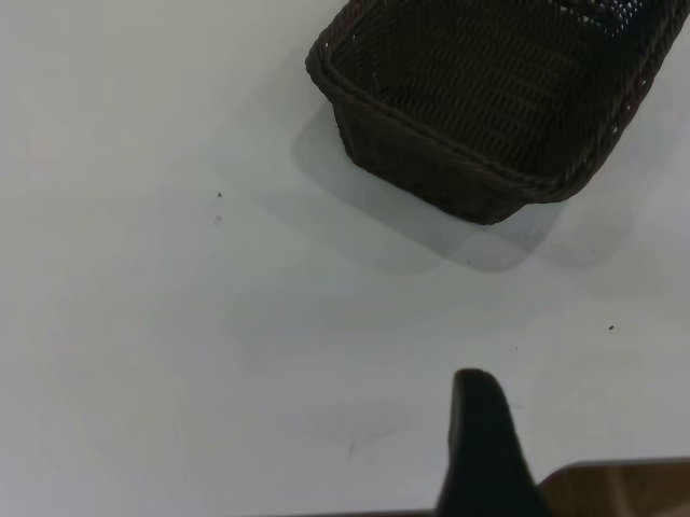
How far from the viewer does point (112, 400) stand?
16.68 inches

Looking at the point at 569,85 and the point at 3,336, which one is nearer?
the point at 3,336

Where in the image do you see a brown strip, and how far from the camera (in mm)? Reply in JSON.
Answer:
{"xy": [620, 491], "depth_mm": 410}

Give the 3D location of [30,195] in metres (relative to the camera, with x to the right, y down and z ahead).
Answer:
(-0.244, -0.054, 0.506)

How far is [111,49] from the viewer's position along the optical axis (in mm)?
588

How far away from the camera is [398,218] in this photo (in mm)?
511

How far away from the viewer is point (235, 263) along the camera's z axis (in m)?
0.483

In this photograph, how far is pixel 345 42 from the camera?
1.482ft

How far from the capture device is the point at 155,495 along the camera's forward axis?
1.294 ft

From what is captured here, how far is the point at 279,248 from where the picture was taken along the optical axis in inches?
19.35

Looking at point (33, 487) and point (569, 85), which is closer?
point (33, 487)

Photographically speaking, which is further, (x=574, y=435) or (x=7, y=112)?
(x=7, y=112)

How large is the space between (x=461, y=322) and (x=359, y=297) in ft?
0.244

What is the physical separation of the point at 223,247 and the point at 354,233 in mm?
98

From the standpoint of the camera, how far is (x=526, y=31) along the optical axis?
58.1 cm

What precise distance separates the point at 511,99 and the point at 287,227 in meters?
0.214

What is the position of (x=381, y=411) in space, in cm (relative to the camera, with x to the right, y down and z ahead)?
(1.9, 9.4, 42.8)
